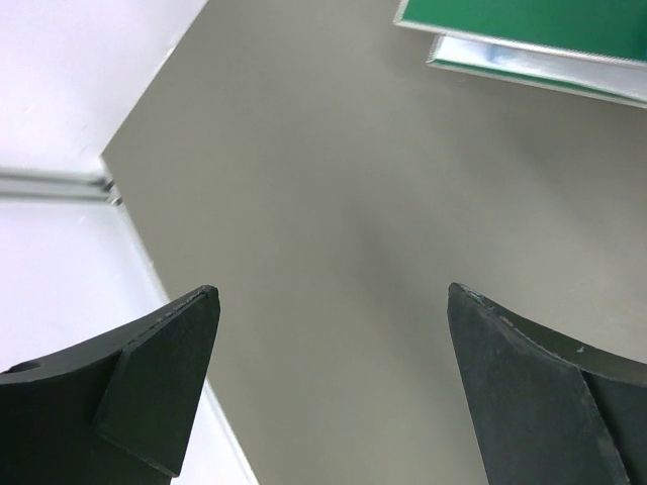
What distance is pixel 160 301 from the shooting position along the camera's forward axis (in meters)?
0.520

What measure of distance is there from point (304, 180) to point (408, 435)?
24.0 centimetres

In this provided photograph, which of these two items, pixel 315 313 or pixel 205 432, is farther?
pixel 205 432

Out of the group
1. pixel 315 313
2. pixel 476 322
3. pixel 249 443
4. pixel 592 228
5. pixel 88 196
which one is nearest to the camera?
pixel 476 322

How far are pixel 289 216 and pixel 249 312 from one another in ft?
0.364

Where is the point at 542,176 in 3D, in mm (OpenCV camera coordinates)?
(148, -46, 271)

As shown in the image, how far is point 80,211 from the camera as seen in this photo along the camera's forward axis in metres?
0.524

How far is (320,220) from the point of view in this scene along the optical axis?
1.181 ft

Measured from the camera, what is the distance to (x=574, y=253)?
26.4 cm

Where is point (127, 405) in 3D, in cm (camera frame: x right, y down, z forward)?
(-4.4, 3.5, 8.5)

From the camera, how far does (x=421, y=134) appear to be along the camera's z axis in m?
0.312

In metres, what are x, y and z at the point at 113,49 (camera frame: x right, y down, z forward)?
(-0.226, -0.204, 0.410)

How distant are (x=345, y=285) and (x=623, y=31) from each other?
0.818 ft

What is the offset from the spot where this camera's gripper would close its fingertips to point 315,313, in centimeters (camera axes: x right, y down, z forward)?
(-1.3, 4.6, 21.7)

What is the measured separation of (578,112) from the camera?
0.259 meters

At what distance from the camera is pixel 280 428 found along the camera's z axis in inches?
15.46

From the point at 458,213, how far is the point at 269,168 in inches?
7.30

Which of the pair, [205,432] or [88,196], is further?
[88,196]

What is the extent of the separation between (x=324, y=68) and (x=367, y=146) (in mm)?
84

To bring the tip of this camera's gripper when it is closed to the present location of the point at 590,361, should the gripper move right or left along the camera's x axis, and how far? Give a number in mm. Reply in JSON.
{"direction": "right", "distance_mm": 51}

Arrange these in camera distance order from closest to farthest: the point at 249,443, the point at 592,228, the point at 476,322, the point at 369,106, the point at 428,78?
the point at 476,322 < the point at 592,228 < the point at 428,78 < the point at 369,106 < the point at 249,443

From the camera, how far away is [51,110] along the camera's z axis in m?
0.431

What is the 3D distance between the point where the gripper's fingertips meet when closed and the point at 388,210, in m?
0.191

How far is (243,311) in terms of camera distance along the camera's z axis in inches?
16.17

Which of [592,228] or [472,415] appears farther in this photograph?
[592,228]

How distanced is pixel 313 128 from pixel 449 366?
23.3cm

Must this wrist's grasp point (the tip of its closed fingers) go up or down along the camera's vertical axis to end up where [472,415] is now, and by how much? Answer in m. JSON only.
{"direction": "down", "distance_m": 0.035}
